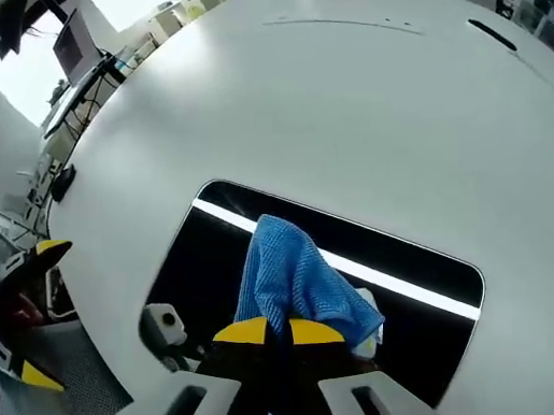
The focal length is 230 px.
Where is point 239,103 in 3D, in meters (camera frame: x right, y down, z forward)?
(-0.043, -0.121, 0.242)

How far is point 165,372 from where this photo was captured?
0.136 m

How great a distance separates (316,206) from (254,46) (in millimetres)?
317

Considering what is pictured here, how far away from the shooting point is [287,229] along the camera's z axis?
129mm

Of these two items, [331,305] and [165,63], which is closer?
[331,305]

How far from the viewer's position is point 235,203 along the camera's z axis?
0.580ft

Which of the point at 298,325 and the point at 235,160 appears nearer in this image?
the point at 298,325

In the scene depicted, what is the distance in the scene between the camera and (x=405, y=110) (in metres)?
0.177

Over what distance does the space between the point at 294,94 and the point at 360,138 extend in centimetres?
9.5

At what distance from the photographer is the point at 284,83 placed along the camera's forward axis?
237 mm

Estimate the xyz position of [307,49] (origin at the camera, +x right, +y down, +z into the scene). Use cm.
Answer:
(4.5, -22.4, 26.3)

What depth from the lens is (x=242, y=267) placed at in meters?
0.153

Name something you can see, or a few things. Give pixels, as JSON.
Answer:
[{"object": "mirror", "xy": [201, 269]}]

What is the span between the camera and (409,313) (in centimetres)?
10.8

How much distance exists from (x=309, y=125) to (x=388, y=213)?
4.21 inches

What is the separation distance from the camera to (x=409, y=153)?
0.518ft

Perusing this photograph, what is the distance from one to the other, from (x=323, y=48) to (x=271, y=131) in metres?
0.173
